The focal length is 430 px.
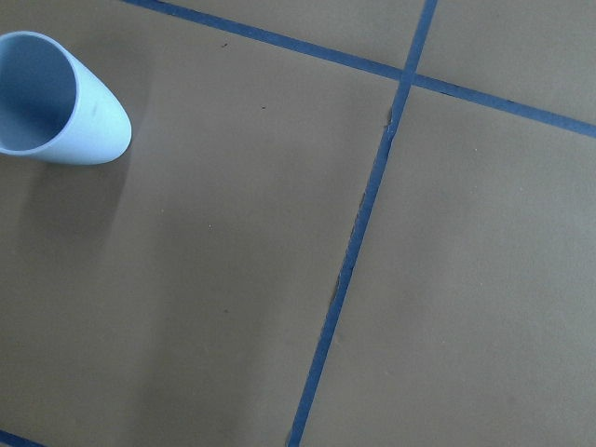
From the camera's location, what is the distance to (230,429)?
0.360 meters

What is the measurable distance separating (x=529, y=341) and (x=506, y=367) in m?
0.029

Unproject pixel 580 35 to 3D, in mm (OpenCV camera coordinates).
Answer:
(237, -157, 360)

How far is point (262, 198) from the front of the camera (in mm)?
367

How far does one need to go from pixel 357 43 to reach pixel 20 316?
373 millimetres

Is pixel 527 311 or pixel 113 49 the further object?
pixel 113 49

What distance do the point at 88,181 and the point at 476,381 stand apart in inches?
14.52

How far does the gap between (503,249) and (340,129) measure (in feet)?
0.551

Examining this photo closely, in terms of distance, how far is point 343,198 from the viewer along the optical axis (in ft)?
1.193

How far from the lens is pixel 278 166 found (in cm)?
36.7

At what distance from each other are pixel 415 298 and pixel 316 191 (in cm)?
12.2

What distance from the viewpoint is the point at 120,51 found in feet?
1.235

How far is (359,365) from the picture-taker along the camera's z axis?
35.8 cm

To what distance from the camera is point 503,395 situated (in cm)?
35.2

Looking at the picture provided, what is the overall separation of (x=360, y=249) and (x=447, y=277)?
0.075 metres

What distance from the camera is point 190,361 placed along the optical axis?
36.4cm

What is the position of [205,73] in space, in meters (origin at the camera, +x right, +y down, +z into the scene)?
(-0.081, -0.129, 0.373)

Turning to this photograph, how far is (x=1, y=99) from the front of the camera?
30.0 centimetres

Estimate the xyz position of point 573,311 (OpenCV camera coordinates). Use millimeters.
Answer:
(225, 73, 353)
